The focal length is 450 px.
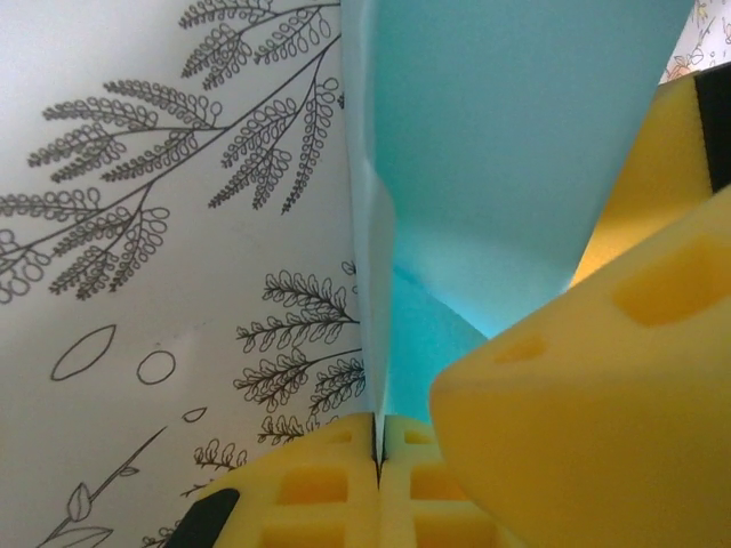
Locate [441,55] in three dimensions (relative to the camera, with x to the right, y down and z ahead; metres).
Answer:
(0.015, -0.046, 0.094)

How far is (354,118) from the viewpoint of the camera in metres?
0.092

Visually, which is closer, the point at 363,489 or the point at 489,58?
the point at 363,489

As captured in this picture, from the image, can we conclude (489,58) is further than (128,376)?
Yes

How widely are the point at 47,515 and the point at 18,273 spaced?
3.9cm

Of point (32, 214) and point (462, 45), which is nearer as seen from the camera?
point (32, 214)

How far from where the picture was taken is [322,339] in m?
0.096

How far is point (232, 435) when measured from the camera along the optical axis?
8.7 centimetres

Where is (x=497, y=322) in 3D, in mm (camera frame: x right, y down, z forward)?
(30, 11, 106)

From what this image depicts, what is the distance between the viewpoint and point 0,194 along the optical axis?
0.062m

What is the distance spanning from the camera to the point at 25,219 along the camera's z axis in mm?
64

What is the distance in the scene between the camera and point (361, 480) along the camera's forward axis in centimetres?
6.7

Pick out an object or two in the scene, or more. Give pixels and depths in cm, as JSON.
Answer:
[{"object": "paper plane", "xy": [504, 148], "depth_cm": 10.2}]

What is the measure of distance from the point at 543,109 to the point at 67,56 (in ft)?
0.304

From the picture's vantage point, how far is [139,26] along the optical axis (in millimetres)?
69

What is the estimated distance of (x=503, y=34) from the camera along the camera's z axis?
0.096m

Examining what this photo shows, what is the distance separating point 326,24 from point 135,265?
0.058 metres
